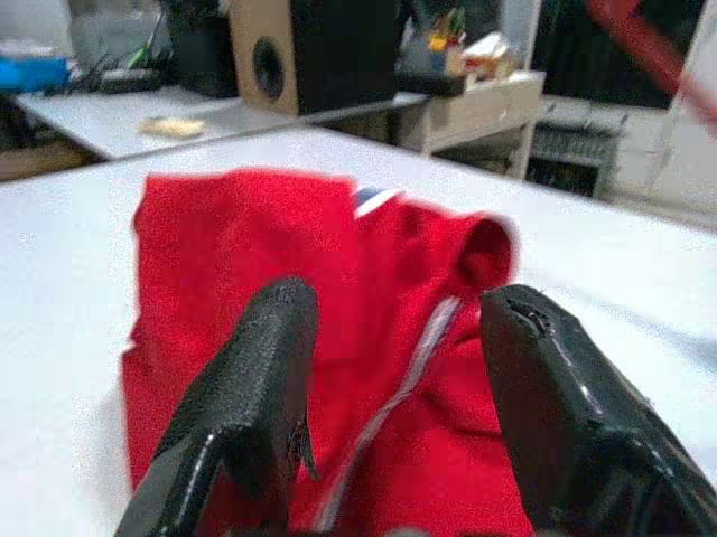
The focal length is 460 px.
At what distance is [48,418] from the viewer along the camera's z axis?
0.789ft

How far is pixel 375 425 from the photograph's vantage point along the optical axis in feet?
0.592

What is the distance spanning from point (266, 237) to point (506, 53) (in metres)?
1.233

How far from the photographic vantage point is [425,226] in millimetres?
239

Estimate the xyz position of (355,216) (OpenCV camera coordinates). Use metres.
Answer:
(-0.003, -0.025, 0.206)

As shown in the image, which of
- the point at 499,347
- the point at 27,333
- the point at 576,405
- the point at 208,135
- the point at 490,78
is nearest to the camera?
the point at 576,405

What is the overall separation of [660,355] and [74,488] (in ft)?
1.068

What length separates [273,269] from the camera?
180 mm

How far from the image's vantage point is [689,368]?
0.879 feet

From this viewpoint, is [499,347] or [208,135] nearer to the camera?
[499,347]

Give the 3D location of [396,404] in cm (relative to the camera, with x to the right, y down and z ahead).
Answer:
(1.4, 5.5, 19.1)

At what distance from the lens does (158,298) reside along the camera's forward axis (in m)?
0.189

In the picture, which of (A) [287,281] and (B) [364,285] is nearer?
(A) [287,281]

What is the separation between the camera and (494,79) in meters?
1.178

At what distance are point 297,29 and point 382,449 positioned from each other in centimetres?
78.6

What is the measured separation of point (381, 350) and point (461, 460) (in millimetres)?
54

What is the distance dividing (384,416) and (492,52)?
1.235 meters

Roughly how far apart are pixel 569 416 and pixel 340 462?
0.115 meters

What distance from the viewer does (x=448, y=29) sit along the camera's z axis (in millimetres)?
1056

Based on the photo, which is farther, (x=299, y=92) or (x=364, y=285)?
(x=299, y=92)

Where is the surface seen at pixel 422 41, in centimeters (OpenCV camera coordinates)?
(14.0, -52.8, 103.2)

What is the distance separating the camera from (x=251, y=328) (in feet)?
0.244

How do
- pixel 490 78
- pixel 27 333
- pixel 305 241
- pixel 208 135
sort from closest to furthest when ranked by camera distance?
1. pixel 305 241
2. pixel 27 333
3. pixel 208 135
4. pixel 490 78
